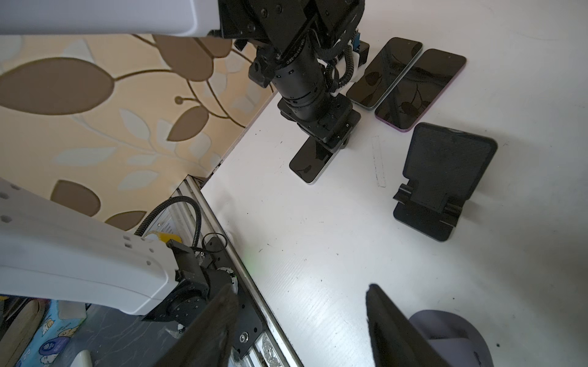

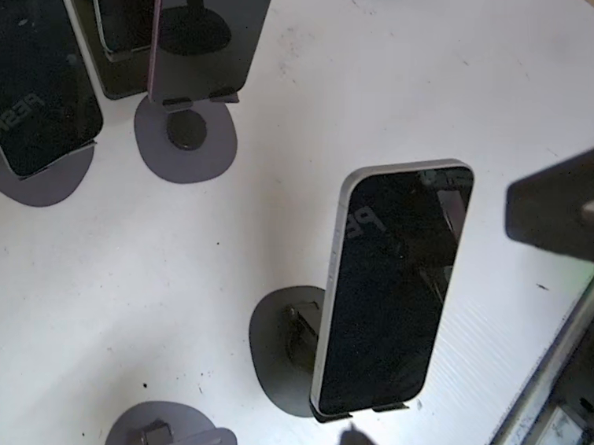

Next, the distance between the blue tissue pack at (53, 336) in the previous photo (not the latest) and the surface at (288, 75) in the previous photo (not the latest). 31 inches
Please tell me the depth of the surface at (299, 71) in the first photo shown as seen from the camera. 9 inches
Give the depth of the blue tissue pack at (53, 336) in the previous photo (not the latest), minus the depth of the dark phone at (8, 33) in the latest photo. 9 inches
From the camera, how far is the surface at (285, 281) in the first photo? 13 inches
